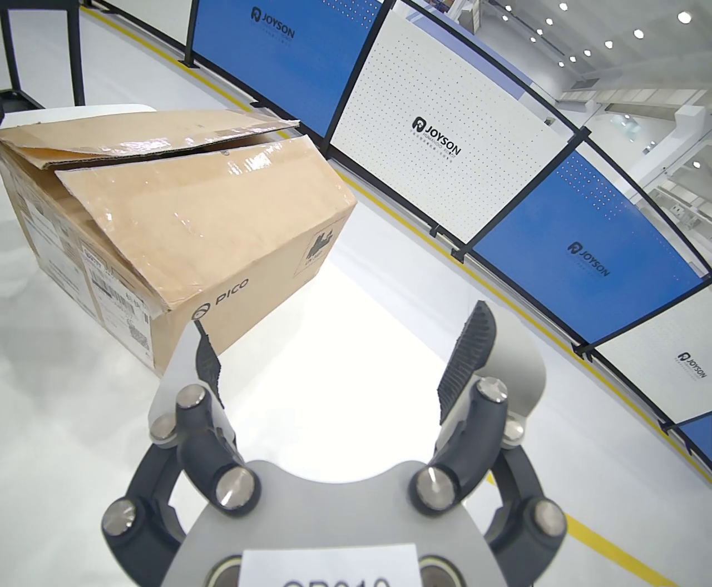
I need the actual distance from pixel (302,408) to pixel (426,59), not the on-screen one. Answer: around 2.30 m
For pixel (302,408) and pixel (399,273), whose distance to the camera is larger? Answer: pixel (399,273)
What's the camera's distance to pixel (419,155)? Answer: around 2.05 m
